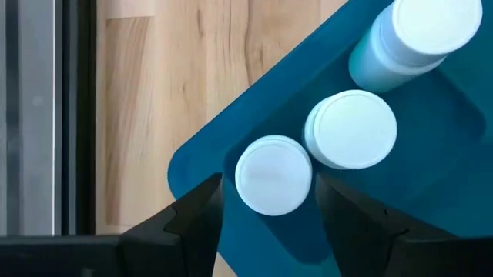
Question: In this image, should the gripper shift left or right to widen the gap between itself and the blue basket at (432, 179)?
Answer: left

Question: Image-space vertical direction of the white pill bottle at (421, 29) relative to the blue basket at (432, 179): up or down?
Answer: up

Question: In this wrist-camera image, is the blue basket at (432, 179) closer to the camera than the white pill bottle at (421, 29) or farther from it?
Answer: farther

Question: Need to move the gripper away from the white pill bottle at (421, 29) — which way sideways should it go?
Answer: left

